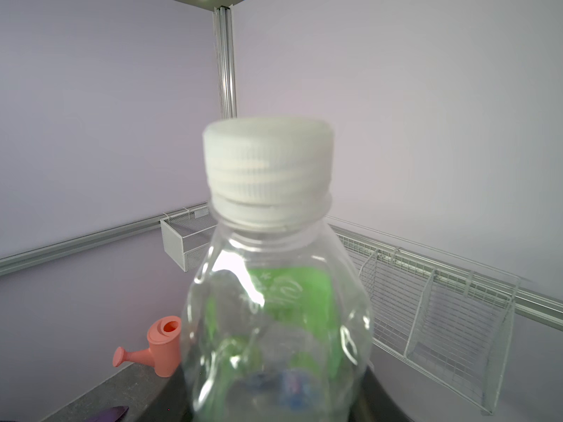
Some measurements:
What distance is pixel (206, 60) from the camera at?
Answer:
I'd say 71.3 cm.
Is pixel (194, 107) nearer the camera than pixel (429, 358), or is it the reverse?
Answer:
Closer: pixel (429, 358)
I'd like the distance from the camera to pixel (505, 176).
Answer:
Somewhere near 37.7 cm.
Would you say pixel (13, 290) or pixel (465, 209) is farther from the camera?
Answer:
Pixel (13, 290) is the farther one.
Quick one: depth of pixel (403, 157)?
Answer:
I'd say 46.8 cm.
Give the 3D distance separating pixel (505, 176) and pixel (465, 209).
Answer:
Estimated: 7.1 cm.
